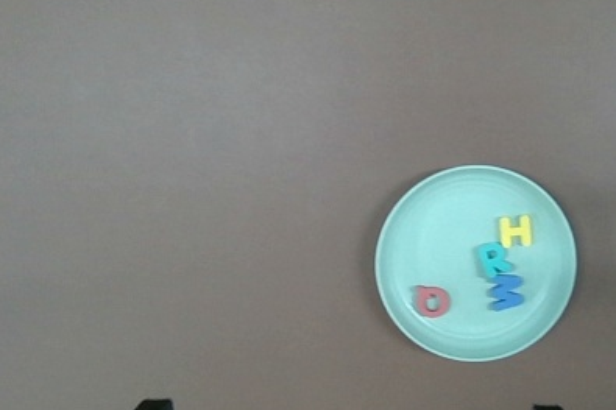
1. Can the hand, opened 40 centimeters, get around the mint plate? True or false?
True.
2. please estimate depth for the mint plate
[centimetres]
~62.2 centimeters.
